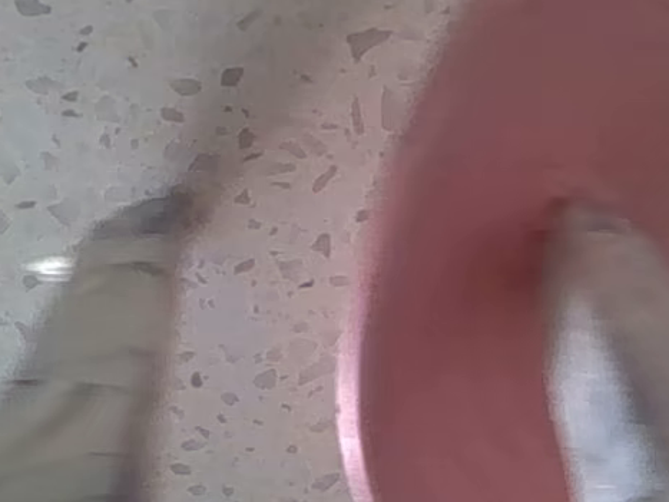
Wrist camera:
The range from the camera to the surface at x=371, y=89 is 11.8 cm.
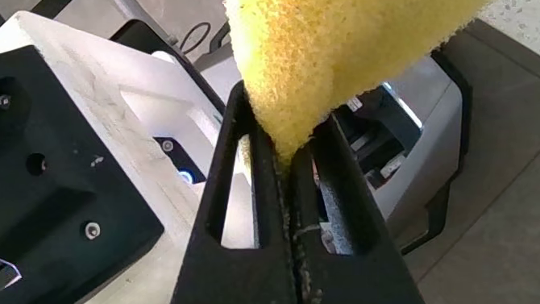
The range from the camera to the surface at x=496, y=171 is 120.1 cm.
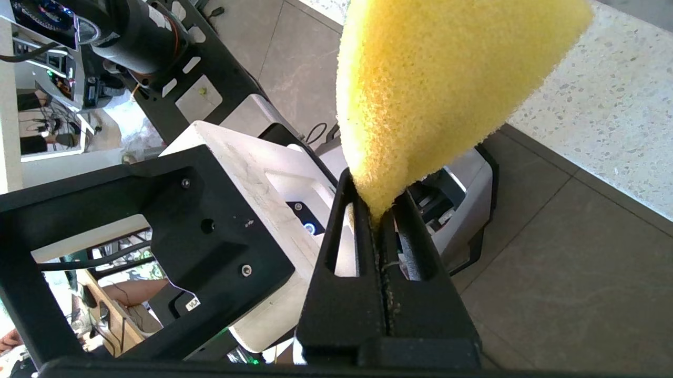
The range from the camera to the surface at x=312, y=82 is 142.2 cm.
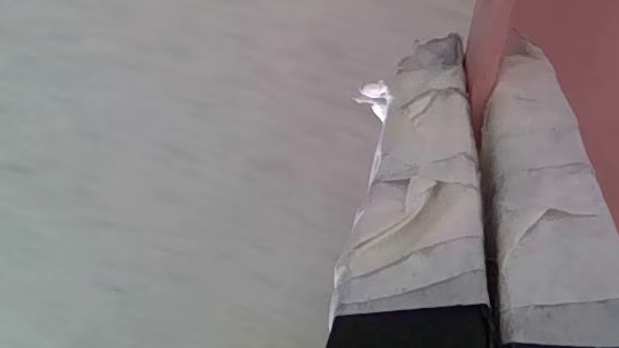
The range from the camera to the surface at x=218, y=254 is 25.9 cm.
